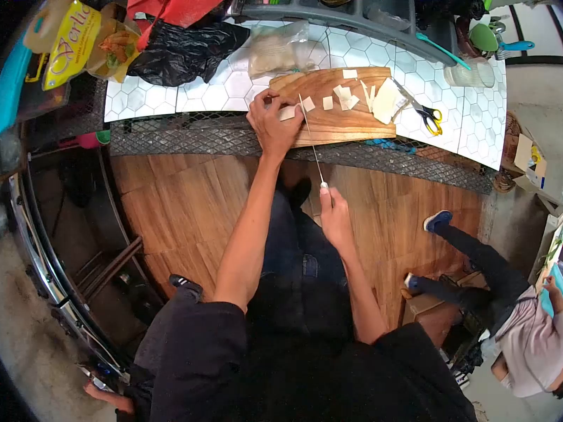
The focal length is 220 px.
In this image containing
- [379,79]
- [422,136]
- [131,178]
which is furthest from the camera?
[131,178]

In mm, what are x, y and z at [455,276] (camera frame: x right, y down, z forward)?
(1634, 621, 1478)

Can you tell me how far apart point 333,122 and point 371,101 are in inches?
3.94

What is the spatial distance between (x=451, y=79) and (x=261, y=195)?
0.593 m

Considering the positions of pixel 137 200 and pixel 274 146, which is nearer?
pixel 274 146

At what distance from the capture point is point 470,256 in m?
1.369

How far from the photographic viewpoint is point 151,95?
40.2cm

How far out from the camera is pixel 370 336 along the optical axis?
12.83 inches

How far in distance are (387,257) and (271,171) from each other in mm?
1381

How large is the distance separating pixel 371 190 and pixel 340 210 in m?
0.996

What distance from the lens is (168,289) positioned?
1.579m

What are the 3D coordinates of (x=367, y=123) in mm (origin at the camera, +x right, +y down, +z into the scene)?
(182, -190, 411)

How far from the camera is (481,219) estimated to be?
1346 mm

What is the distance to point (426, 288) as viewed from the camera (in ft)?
4.472

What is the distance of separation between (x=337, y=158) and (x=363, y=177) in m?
0.853

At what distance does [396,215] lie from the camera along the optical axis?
133.4 centimetres

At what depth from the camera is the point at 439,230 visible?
4.356 ft

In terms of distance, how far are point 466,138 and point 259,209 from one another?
1.968ft

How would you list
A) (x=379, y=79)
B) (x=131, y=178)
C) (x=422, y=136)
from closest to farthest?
(x=379, y=79)
(x=422, y=136)
(x=131, y=178)

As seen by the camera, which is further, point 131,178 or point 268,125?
point 131,178

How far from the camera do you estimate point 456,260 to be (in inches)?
55.29

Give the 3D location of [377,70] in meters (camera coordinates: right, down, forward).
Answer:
(0.203, -0.311, 0.364)
